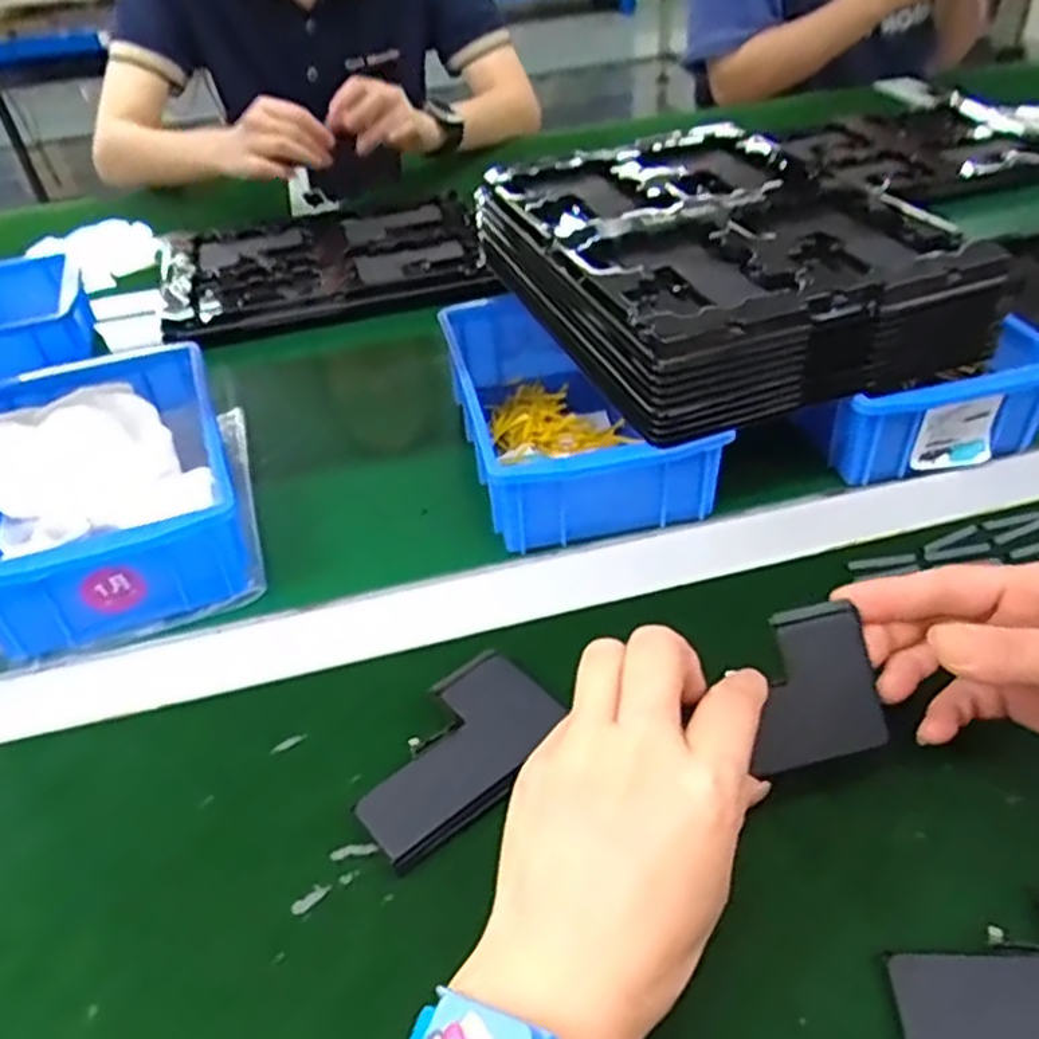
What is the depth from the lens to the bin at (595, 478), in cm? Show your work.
Edge pixels: (479, 482), (733, 431)
True span across the line of sight ≈ 15.9 cm
Span in pixels = √((733 - 479)² + (482 - 431)²) = 259 px
Focal length ≈ 850 px
Distance = focal length · true span / span in pixels = 850 · 15.9 / 259 = 52.2 cm
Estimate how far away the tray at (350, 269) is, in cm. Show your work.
Edge pixels: (160, 294), (480, 242)
True span across the line of sight ≈ 29.8 cm
Span in pixels = √((480 - 160)² + (294 - 242)²) = 324 px
Distance = focal length · true span / span in pixels = 850 · 29.8 / 324 = 78.2 cm
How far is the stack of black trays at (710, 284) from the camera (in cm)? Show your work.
Edge pixels: (553, 337), (998, 244)
True span across the line of sight ≈ 28.8 cm
Span in pixels = √((998 - 553)² + (337 - 244)²) = 455 px
Distance = focal length · true span / span in pixels = 850 · 28.8 / 455 = 53.8 cm
